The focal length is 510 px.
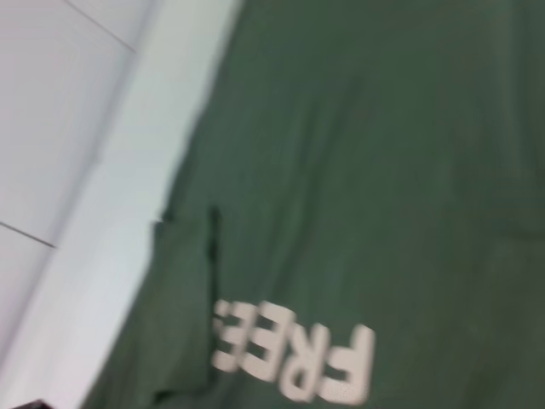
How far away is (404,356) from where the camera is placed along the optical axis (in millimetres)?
286

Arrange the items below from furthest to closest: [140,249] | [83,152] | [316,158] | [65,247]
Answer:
[83,152] > [65,247] > [140,249] > [316,158]

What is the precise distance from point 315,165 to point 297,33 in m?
0.180

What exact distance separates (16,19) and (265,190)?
25.29 inches

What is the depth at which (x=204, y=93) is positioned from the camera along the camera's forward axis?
0.623 m

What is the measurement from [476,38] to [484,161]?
9.9 centimetres

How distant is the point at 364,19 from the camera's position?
449 mm

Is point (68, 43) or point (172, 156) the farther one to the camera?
point (68, 43)

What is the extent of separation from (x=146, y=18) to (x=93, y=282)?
0.524 m

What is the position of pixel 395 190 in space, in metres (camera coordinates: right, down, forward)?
(0.078, -0.011, 0.339)

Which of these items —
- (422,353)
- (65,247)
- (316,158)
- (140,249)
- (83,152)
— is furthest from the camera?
(83,152)

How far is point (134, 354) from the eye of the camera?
48.2 cm

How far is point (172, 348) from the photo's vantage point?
443 mm

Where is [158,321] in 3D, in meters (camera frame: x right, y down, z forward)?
(-0.108, 0.105, 0.475)

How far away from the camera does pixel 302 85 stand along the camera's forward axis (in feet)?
1.557

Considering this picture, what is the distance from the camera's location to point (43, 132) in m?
0.866

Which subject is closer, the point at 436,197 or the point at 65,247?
the point at 436,197

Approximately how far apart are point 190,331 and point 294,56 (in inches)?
10.92

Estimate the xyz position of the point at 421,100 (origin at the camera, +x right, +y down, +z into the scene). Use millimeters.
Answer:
(100, -74, 359)

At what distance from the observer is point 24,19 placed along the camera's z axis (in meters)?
0.852

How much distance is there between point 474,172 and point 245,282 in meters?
0.197

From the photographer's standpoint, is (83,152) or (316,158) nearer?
(316,158)

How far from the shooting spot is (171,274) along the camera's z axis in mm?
496
